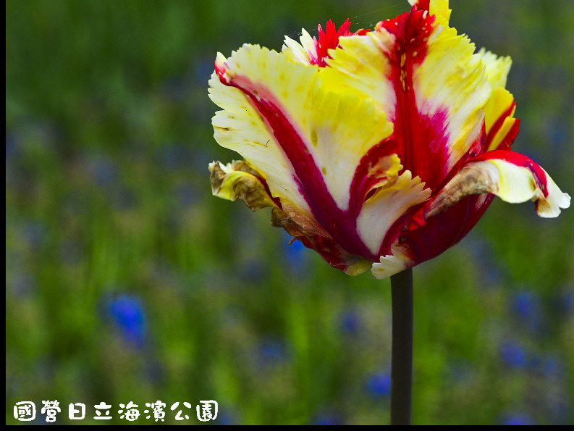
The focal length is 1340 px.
From the camera's point of view, which is nearer: the blue flower at pixel column 129, row 318 or the green flower stem?
(1) the blue flower
(2) the green flower stem
Answer: 2
Estimate the camera's range to the tulip petal at pixel column 314, row 146.
(1) 36 cm
(2) 234 cm
(3) 126 cm
(4) 68 cm
Answer: 1
The tulip petal at pixel column 314, row 146: how wide?
(1) 4 cm
(2) 10 cm
(3) 6 cm
(4) 2 cm
Answer: 1
